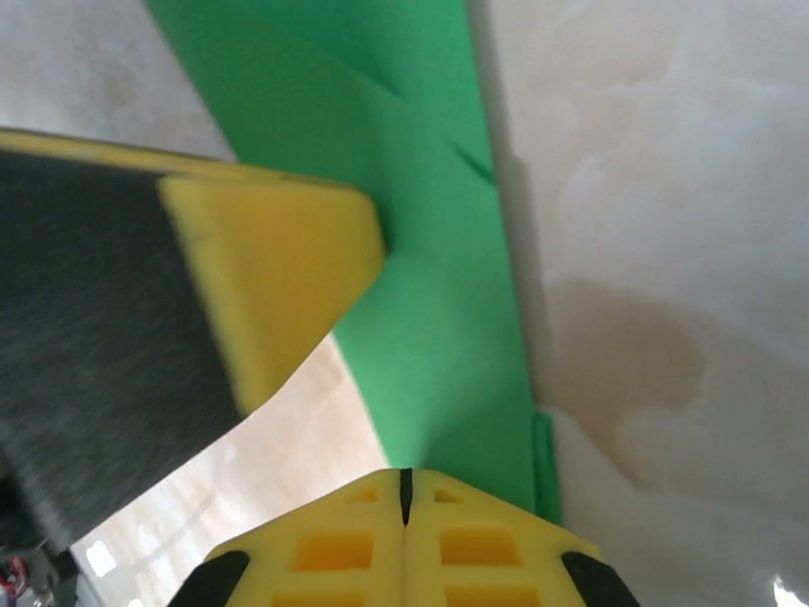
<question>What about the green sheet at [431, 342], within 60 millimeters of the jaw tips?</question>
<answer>Yes.</answer>
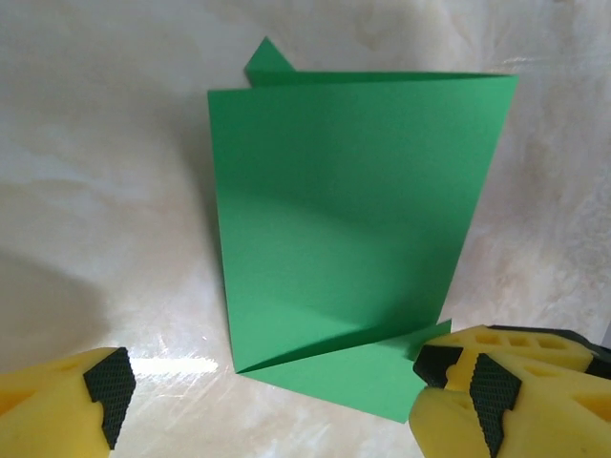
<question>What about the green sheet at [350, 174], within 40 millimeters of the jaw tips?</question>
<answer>No.</answer>
